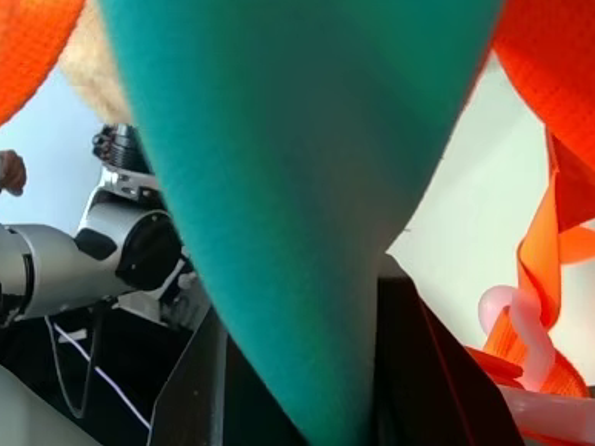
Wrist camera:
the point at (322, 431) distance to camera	6 centimeters
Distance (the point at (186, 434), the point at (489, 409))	3 centimeters
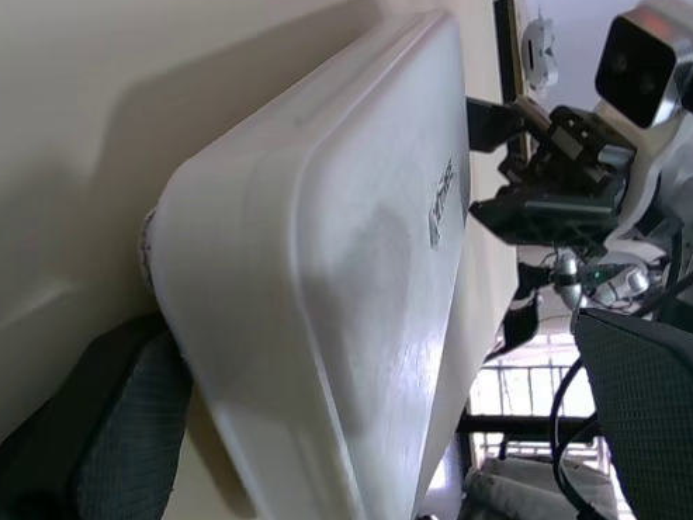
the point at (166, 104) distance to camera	10 centimeters
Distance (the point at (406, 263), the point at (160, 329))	6 centimeters
